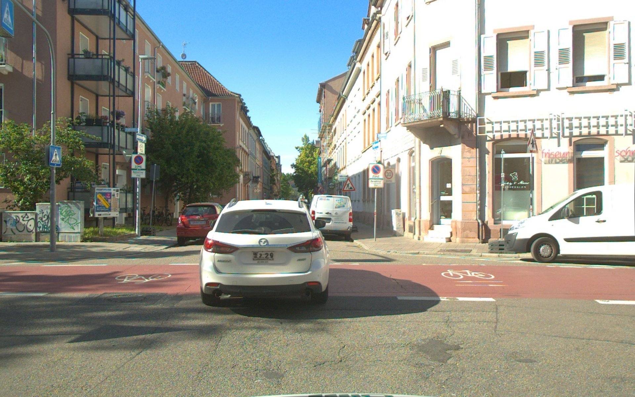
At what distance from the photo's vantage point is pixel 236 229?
7347 millimetres

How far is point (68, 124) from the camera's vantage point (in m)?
20.8

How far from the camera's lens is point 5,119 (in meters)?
22.3

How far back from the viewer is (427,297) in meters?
8.28

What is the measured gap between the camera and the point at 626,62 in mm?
17406

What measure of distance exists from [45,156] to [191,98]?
111 feet

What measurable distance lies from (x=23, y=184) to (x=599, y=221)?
1861cm

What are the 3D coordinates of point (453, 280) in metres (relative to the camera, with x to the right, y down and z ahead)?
(2.47, 1.52, 10.06)

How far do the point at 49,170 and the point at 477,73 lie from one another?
1534 centimetres

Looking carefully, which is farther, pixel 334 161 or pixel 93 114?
pixel 334 161

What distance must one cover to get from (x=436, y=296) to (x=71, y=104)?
2084cm

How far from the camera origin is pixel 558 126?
1809 centimetres

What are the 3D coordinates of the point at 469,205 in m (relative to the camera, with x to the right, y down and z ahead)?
(5.25, 0.34, 19.07)

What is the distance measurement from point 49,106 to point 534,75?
62.9 ft

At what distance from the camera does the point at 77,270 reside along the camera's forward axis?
1160cm

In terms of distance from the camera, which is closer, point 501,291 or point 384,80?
point 501,291

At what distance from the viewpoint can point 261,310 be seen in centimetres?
678

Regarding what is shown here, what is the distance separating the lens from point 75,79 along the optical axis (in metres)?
23.5

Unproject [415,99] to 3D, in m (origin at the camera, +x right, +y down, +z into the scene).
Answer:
(3.45, -3.38, 19.76)

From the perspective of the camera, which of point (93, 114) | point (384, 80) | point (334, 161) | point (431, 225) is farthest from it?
point (334, 161)

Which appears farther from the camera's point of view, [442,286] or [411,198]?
[411,198]

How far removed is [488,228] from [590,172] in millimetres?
3813

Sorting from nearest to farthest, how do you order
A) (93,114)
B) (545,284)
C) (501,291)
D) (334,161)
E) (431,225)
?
(501,291) < (545,284) < (431,225) < (93,114) < (334,161)
